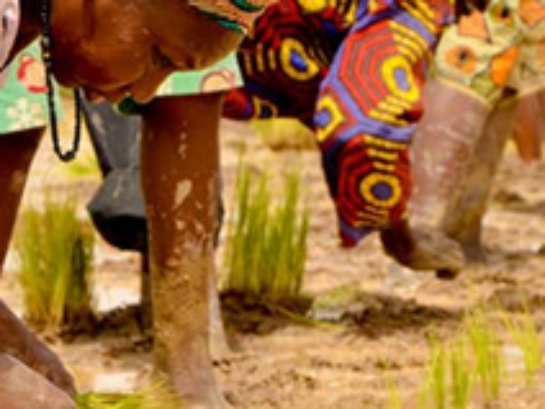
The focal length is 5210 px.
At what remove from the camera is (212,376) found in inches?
354

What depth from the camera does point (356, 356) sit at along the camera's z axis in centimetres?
1053

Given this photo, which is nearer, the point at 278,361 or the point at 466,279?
the point at 278,361

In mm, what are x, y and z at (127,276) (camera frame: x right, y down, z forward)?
(-344, 171, 12355)

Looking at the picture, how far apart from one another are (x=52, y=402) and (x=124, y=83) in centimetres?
39

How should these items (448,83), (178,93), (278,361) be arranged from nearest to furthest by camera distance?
(178,93) < (278,361) < (448,83)

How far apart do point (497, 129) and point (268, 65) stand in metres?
3.04

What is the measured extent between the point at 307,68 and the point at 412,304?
186 centimetres

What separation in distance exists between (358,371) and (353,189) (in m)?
0.77

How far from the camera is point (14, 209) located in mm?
9094

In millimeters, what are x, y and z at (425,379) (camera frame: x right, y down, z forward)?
(279, 318, 9492)

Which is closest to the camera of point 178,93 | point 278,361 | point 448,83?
point 178,93

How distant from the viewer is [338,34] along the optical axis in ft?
31.9

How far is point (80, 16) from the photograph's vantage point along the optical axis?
5.95 m

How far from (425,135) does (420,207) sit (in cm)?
24

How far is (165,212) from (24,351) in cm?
248

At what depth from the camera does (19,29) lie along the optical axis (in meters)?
6.02

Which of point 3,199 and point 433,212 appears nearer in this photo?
point 3,199

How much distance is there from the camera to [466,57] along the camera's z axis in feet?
40.1

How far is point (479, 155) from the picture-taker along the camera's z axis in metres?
12.7

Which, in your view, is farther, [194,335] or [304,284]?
[304,284]

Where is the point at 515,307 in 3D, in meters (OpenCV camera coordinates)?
(0.55, 0.23, 11.70)

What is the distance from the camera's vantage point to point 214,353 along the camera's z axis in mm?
10254
